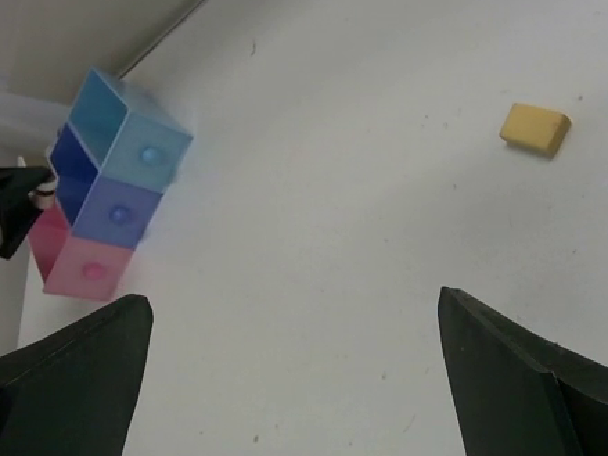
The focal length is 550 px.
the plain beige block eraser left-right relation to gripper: Right.
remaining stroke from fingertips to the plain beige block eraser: 16.1 centimeters.
